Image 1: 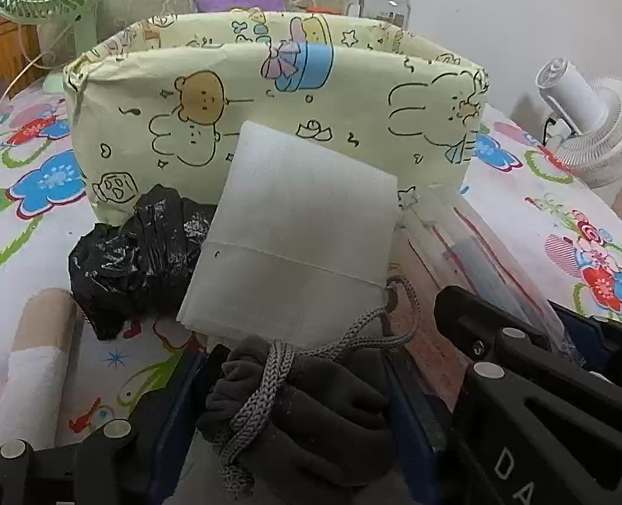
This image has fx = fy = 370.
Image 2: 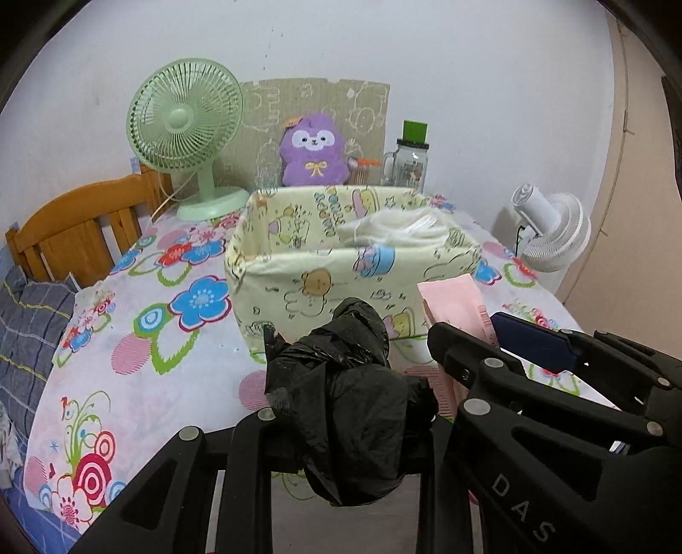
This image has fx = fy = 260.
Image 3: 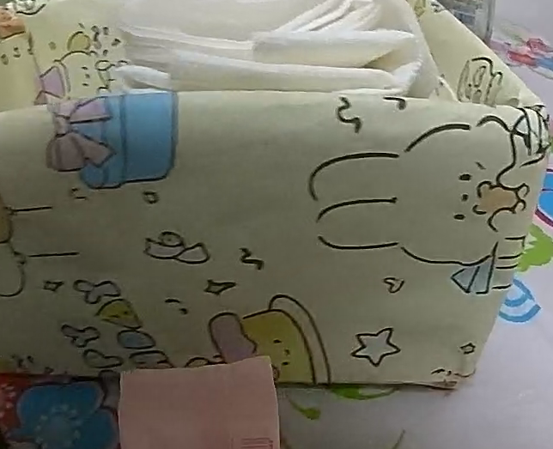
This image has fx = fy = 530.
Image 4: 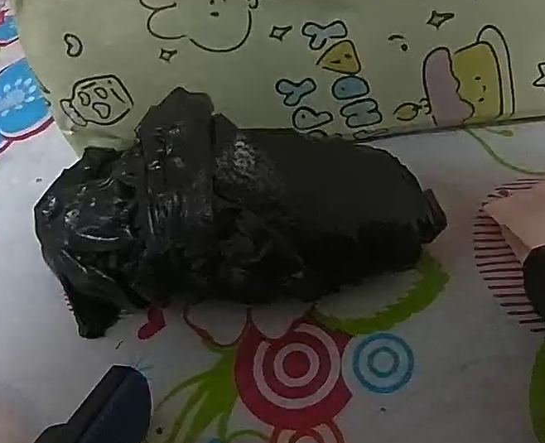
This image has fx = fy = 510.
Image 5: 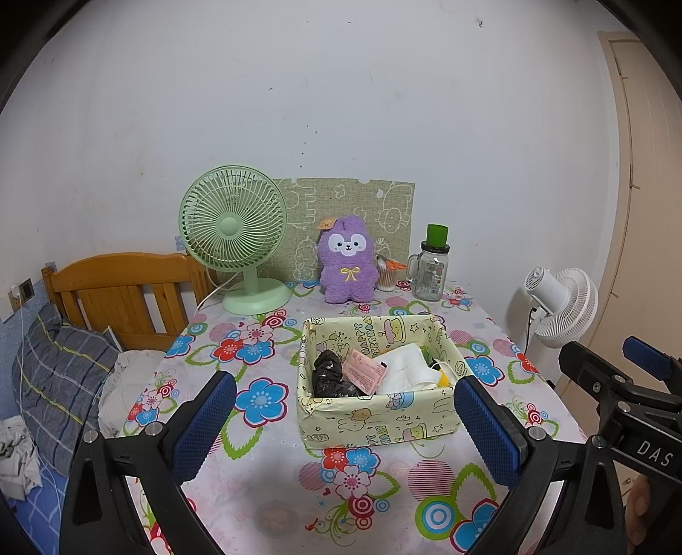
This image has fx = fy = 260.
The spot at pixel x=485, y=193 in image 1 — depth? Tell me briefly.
Close to 255 millimeters.
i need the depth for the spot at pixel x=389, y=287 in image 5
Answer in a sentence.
Its depth is about 691 millimeters.
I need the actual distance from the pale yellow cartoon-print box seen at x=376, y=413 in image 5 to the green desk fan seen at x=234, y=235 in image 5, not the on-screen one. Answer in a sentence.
It's about 384 millimeters.
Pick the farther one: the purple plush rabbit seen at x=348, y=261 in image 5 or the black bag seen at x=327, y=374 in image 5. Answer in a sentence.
The purple plush rabbit is the more distant one.
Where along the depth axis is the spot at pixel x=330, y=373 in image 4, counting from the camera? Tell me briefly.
Roughly 119 millimeters from the viewpoint.
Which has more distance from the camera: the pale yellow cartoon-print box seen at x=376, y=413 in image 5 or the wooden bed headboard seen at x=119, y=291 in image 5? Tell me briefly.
Farther: the wooden bed headboard
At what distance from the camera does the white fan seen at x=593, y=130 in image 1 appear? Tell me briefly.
Looks like 571 millimeters.
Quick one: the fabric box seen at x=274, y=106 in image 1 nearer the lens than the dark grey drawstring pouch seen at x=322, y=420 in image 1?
no
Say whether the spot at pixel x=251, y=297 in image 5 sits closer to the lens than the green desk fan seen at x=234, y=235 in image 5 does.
no
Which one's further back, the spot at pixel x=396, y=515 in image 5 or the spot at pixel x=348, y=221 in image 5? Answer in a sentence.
That would be the spot at pixel x=348, y=221 in image 5.
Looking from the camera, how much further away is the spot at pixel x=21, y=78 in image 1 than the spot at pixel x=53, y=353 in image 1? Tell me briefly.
339 millimeters farther.
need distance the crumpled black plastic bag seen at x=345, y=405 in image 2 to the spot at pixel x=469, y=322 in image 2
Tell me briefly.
Approximately 92 millimeters.
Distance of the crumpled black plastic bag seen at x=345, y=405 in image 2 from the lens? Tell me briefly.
Close to 63 millimeters.
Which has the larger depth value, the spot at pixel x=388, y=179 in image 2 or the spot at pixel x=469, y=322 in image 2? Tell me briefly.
Probably the spot at pixel x=388, y=179 in image 2.
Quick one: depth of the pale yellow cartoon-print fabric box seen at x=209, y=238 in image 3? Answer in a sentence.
Its depth is about 118 millimeters.
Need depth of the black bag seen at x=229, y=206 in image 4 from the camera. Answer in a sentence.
The black bag seen at x=229, y=206 in image 4 sits about 119 millimeters away.
